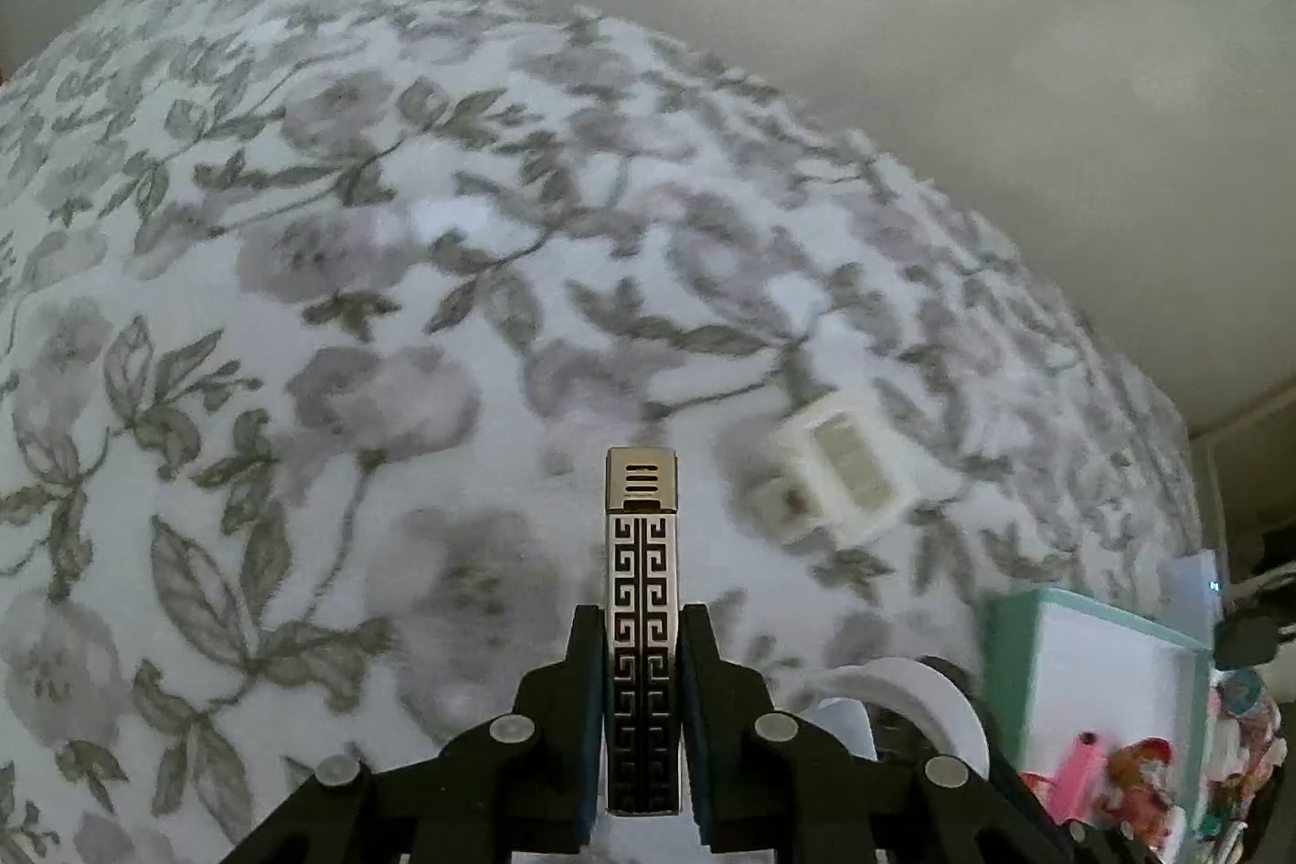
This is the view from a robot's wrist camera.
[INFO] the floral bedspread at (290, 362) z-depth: 0.166 meters
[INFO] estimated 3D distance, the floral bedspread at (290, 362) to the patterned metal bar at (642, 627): 0.150 meters
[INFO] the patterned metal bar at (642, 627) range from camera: 0.112 meters
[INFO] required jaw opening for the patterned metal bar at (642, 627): 0.014 meters
